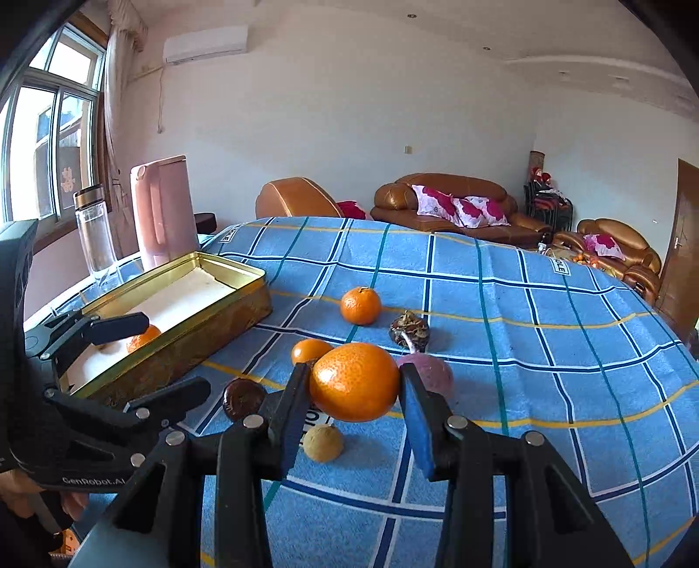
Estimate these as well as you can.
How much is the width of the big orange at (355, 377)? No need to be exact. 0.04 m.
In this picture, how far from the camera is the big orange at (355, 377)? No need to be exact. 0.10 m.
